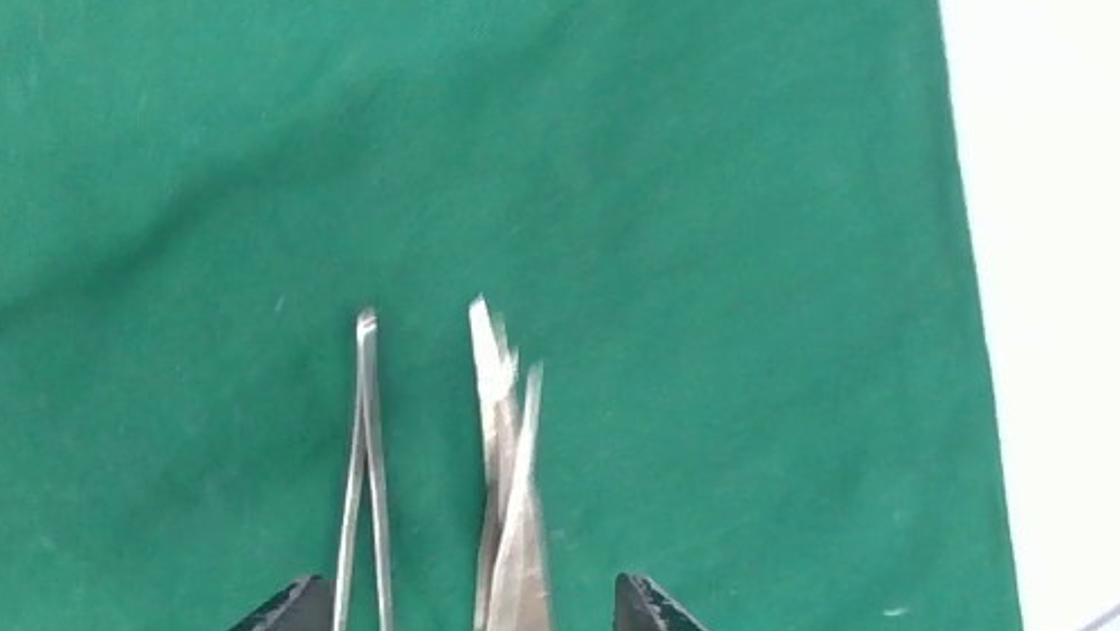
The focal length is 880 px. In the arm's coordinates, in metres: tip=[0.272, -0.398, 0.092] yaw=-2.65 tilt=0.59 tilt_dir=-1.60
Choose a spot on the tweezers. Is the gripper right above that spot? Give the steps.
Tweezers: at (364, 445)
Where the gripper would land: (387, 445)
Error right in the image ≈ -0.005 m
Error up in the image ≈ 0.001 m
Image right, in the arm's axes = (cos(yaw), sin(yaw)) = (cos(-2.65), sin(-2.65)) = (-0.882, -0.472)
Image up, in the arm's axes = (-sin(yaw), cos(yaw)) = (0.472, -0.882)
Move = error right * image right + error up * image up = -0.005 * (-0.882, -0.472) + 0.001 * (0.472, -0.882) = (0.005, 0.001) m
Goal = tip + move = (0.272, -0.398) + (0.005, 0.001) = (0.277, -0.397) m
Distance to move = sqrt(0.005^2 + 0.001^2) = 0.005 m
Lined up (within 0.02 m)? 0.005 < 0.02, so yes
